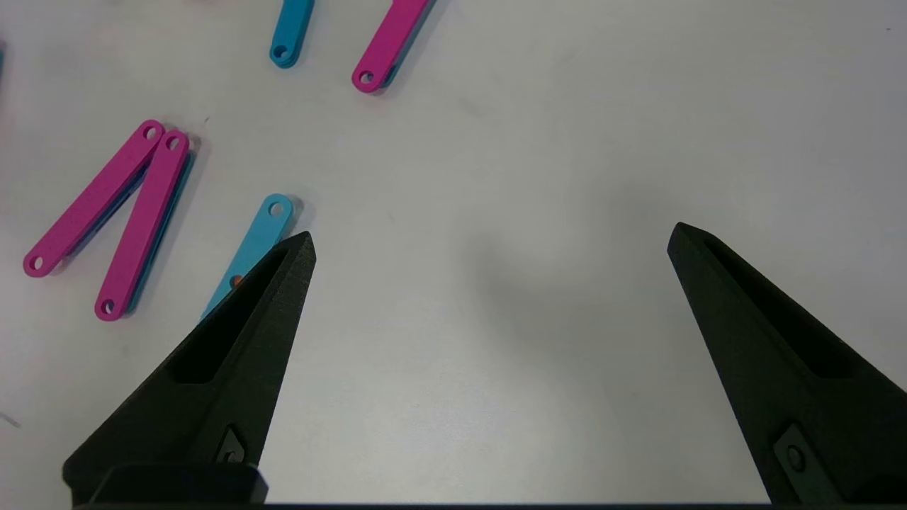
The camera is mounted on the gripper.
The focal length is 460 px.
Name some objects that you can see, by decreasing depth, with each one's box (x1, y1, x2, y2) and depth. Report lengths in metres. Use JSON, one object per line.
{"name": "magenta plastic strip", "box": [23, 120, 164, 277], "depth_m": 0.300}
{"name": "magenta plastic strip", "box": [95, 130, 189, 321], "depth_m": 0.296}
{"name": "magenta plastic strip", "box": [352, 0, 432, 94], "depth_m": 0.289}
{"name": "blue plastic strip", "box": [202, 194, 293, 319], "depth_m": 0.280}

